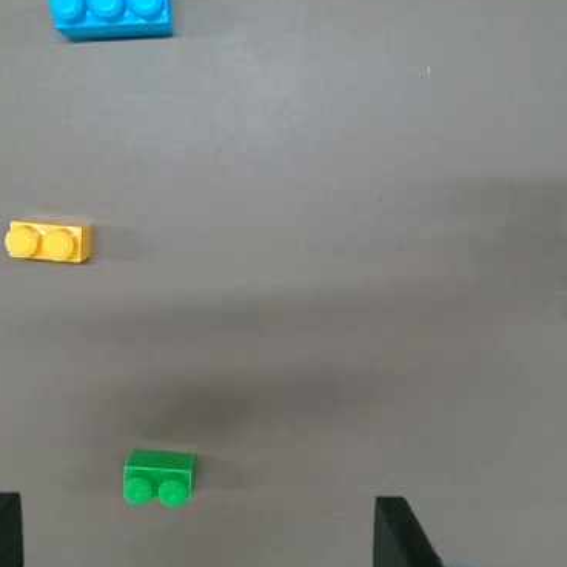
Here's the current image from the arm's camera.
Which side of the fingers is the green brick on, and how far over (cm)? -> Left: 6.4 centimetres.
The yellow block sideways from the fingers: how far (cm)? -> Left: 16.2 centimetres.
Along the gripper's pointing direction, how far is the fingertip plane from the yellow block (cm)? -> Approximately 35.1 centimetres.
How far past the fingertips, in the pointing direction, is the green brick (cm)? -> Approximately 38.3 centimetres.
